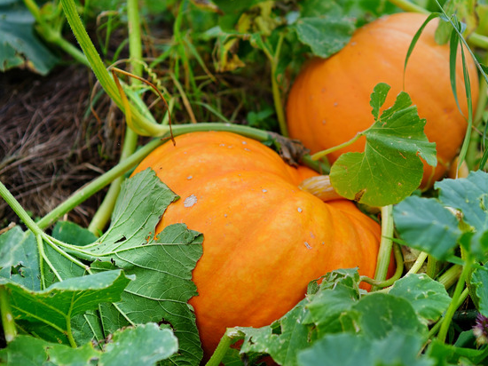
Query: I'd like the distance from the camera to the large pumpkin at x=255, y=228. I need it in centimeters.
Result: The camera is 77.5 centimeters from the large pumpkin at x=255, y=228.
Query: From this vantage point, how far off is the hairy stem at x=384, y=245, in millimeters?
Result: Its depth is about 839 millimeters.
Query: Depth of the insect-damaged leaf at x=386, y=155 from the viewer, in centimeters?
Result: About 79.3 centimeters.
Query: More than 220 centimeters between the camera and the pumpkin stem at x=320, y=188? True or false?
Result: False.
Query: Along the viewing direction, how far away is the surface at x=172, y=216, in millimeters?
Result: It's about 789 millimeters away.
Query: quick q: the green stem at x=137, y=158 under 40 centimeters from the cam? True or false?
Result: False.
